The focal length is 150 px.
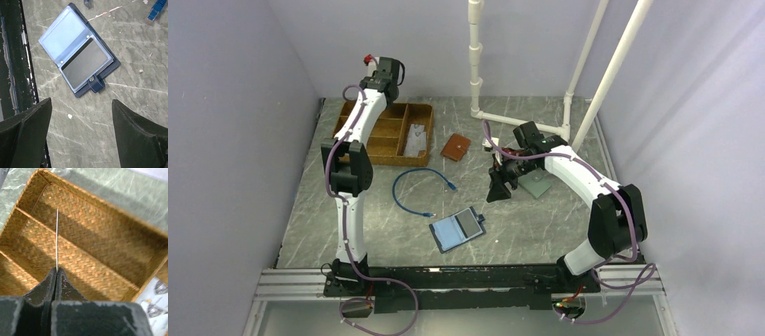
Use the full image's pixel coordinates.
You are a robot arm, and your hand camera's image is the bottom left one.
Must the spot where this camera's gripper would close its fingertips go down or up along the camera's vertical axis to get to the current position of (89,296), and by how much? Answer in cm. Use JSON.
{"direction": "down", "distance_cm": 6.5}

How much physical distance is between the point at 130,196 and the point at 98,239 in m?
0.096

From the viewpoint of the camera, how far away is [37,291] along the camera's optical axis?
8.4cm

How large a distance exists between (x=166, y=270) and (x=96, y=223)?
14.5cm

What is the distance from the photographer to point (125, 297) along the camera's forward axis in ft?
0.878

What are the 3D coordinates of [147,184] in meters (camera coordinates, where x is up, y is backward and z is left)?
(0.121, -0.284, -0.112)

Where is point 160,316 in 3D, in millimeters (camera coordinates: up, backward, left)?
(-108, -270, -128)

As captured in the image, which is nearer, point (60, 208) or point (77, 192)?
point (77, 192)

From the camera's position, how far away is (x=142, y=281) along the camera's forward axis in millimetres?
236

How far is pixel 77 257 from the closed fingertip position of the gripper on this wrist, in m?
0.151

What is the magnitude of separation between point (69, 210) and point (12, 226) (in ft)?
0.385

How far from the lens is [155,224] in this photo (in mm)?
279

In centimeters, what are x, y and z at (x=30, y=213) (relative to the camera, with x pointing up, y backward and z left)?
(8.3, -31.0, 11.5)

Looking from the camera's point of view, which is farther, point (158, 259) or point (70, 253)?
point (70, 253)

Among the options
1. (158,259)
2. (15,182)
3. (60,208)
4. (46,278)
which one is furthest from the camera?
(15,182)

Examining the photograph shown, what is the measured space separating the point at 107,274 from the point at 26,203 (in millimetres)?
207

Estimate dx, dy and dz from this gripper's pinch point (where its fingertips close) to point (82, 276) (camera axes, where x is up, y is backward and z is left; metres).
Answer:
(-0.029, -0.148, -0.022)

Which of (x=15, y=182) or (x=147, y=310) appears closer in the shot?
(x=147, y=310)

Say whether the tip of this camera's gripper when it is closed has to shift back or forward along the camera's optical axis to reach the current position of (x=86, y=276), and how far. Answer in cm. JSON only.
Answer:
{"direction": "forward", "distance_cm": 14.6}

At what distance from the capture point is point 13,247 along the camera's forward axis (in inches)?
12.50

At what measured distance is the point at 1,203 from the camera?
333 mm

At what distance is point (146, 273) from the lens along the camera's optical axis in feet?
0.802

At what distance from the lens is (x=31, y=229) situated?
0.315 meters

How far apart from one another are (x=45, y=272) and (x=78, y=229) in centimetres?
11.1

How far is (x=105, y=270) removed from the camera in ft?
0.947

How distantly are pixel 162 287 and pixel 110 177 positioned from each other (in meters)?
0.219

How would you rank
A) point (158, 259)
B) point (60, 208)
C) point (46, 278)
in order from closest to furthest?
point (46, 278), point (158, 259), point (60, 208)
